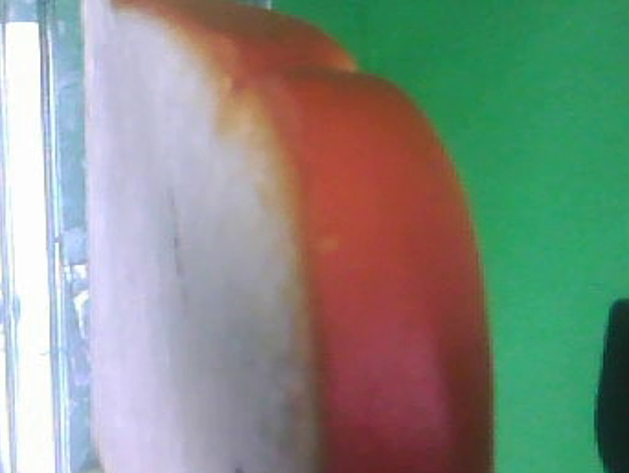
<question>Give the distance from the end effector fingertips to the bread slice.</question>
<answer>Roughly 0.038 m.</answer>
